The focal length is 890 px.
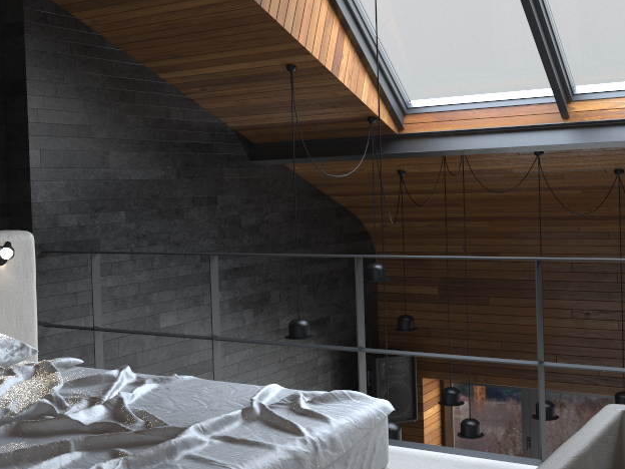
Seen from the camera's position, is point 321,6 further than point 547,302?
No

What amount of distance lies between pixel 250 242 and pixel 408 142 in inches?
65.4

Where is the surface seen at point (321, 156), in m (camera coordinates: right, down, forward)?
(0.07, -0.64, 7.26)

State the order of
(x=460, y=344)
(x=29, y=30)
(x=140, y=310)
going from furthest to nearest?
(x=460, y=344) → (x=140, y=310) → (x=29, y=30)

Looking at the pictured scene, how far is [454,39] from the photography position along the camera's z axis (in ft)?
20.7

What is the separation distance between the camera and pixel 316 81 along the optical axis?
629cm

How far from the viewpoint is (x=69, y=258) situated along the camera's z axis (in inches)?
233

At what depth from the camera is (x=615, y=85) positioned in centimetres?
617

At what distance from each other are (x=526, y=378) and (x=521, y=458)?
4.91m

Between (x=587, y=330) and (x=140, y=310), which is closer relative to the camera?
(x=140, y=310)

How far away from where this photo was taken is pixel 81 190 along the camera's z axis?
5992mm

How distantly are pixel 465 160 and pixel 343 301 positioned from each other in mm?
2346

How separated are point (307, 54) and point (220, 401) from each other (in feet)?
12.1

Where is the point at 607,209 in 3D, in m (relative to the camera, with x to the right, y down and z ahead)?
(2.60, -0.22, 7.82)

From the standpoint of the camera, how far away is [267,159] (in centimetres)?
754

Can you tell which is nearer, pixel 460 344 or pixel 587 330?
pixel 587 330

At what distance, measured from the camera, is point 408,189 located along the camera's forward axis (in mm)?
8184

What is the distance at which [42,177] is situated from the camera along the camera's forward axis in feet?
18.7

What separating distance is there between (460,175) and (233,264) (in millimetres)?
2075

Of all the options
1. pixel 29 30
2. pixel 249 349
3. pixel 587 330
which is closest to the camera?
pixel 29 30

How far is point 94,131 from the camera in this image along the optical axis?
6091mm

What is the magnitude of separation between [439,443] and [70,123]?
5744 millimetres

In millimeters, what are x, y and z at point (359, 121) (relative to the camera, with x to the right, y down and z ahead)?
(360, -872, 6849)
